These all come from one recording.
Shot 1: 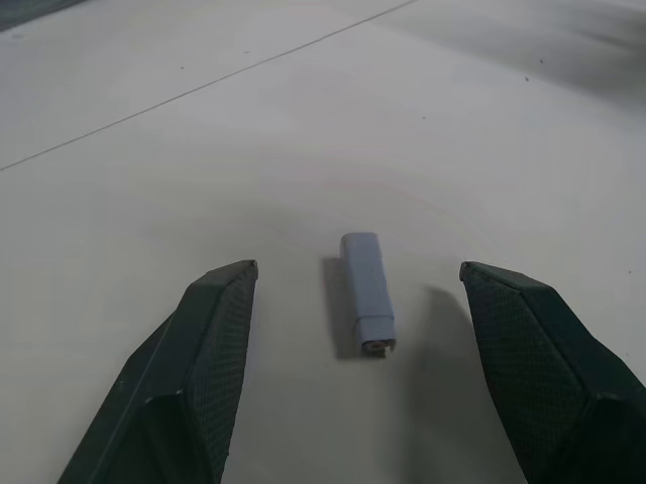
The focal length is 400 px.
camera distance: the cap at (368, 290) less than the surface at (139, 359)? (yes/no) No
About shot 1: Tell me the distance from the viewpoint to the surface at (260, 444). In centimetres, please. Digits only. 8.4
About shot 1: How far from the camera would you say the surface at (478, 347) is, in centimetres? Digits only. 9.3
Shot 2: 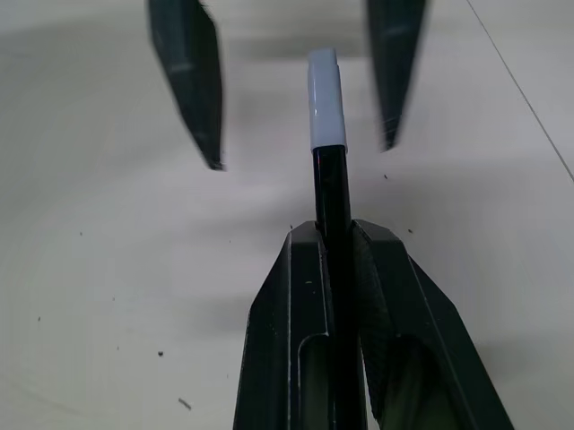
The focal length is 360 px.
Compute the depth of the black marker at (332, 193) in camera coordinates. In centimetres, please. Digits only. 9.5
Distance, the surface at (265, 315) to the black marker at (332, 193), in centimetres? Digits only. 4.2
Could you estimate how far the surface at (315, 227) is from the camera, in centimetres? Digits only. 9.5
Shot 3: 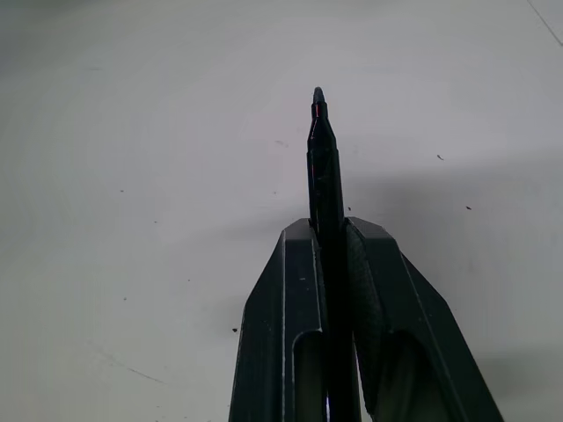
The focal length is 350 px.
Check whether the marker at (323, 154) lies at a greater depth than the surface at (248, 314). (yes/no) Yes
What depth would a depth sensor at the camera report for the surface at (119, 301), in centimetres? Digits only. 15.1
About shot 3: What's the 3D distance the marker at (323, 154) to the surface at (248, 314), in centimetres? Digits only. 5.1
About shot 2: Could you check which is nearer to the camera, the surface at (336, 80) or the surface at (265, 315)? surface at (265, 315)
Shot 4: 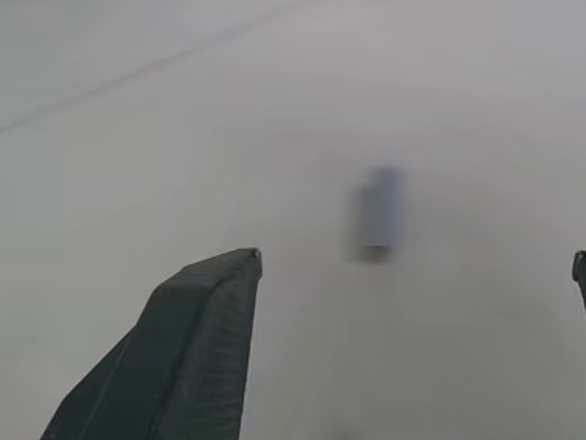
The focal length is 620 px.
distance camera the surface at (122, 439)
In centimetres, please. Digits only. 6.0
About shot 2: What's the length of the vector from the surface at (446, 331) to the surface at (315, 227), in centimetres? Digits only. 4.3
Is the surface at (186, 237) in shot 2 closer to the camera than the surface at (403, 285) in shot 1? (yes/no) No
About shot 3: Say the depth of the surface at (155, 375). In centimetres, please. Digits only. 13.9
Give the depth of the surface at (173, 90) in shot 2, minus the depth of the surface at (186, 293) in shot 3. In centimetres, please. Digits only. -4.9
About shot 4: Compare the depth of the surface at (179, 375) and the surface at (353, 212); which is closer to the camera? surface at (179, 375)
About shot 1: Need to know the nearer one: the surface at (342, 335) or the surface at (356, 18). surface at (342, 335)
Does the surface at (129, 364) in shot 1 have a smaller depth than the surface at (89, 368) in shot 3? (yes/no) Yes
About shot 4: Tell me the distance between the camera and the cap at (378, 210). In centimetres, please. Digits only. 19.7
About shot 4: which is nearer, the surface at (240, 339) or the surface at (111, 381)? surface at (111, 381)
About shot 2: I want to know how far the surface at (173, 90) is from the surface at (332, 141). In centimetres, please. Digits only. 4.8
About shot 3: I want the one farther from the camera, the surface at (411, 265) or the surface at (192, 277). surface at (192, 277)
